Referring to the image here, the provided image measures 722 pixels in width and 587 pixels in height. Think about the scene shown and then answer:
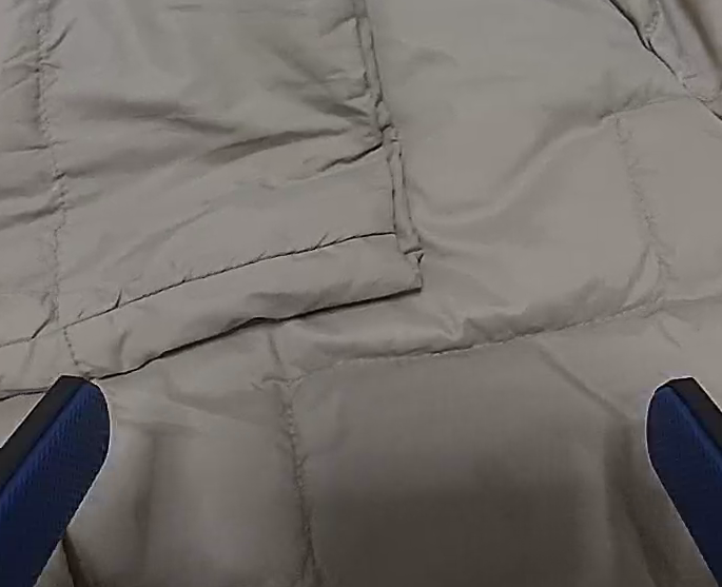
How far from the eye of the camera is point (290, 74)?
17.1cm

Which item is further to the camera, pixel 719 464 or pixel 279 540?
pixel 279 540

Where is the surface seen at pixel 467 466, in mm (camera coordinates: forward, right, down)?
(144, 24, 40)

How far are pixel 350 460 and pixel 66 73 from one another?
130mm

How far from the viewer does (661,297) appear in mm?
156

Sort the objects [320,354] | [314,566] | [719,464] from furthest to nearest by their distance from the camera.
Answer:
[320,354] → [314,566] → [719,464]

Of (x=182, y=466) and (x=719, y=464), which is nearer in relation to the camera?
(x=719, y=464)

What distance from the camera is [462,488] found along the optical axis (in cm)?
14.2

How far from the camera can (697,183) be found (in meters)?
0.162

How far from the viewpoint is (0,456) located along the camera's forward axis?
3.41 inches

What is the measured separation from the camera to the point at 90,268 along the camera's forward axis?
0.550ft

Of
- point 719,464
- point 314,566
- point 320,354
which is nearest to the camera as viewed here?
point 719,464

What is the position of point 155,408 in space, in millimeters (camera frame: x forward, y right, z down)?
(153, -50, 29)

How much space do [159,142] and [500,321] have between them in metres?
0.102

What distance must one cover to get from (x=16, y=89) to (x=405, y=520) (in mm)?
155

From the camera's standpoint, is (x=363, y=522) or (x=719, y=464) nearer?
(x=719, y=464)

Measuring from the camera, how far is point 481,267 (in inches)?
6.40

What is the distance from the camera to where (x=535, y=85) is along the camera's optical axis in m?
0.171

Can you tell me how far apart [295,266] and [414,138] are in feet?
0.153

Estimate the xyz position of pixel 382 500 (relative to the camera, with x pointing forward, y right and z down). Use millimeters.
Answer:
(143, 5, 47)

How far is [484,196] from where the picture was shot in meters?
0.167

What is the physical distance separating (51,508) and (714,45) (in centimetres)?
20.9

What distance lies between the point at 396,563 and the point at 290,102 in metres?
0.121
